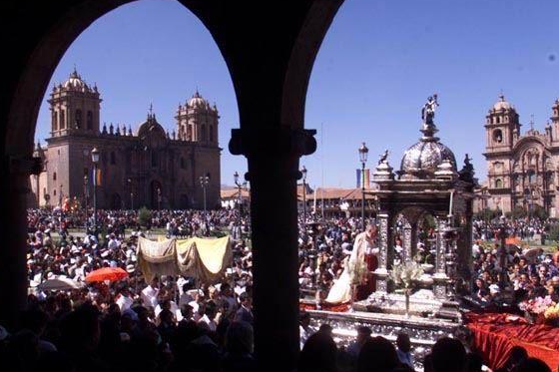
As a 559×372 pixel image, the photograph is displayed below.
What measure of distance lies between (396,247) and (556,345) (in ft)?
19.3

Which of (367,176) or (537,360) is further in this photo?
(367,176)

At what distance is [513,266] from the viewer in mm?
20532

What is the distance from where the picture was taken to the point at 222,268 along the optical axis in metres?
15.2

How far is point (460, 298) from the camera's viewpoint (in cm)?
1235

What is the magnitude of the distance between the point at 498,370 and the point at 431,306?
261 inches

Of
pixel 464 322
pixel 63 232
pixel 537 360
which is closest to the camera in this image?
pixel 537 360

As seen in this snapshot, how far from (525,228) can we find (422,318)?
40.9 meters

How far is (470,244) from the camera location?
14475mm

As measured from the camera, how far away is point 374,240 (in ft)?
52.9

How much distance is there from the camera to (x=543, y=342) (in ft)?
28.6

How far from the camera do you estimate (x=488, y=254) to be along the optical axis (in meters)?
23.6

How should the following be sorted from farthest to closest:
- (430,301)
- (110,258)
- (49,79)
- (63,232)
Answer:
1. (63,232)
2. (110,258)
3. (430,301)
4. (49,79)

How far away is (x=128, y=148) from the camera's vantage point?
76.8 m

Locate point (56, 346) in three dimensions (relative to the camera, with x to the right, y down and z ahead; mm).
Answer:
(-1571, 1132, 4557)

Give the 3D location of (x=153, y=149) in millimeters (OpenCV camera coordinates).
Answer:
(-15496, -4527, 79528)

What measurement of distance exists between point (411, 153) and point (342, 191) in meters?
59.9

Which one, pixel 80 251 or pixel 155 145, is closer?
pixel 80 251

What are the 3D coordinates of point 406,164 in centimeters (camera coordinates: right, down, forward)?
(280, -48, 1435)

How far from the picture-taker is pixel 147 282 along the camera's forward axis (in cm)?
1624

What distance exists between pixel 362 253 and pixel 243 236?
22.4 m

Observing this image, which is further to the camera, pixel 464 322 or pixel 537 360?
pixel 464 322

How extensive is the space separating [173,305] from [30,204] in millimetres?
62430
